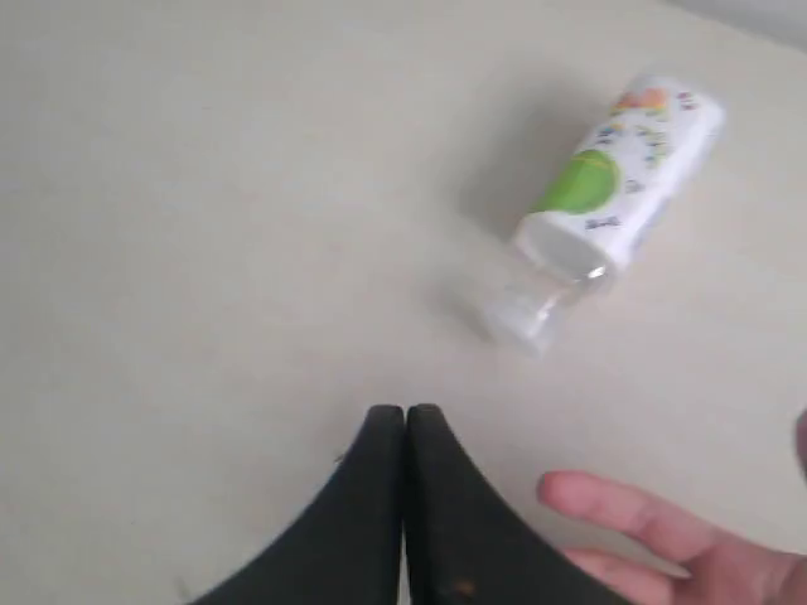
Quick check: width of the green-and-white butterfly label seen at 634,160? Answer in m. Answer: Roughly 0.056 meters.
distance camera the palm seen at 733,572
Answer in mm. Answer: 226 millimeters.
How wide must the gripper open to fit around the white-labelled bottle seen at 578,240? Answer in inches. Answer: Best guess: 2.2 inches.
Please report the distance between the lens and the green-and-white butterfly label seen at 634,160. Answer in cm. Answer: Approximately 34.0 centimeters.
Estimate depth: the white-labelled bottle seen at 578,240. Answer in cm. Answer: Looks like 32.8 centimeters.
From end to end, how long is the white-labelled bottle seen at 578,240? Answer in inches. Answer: Roughly 6.9 inches at its longest.
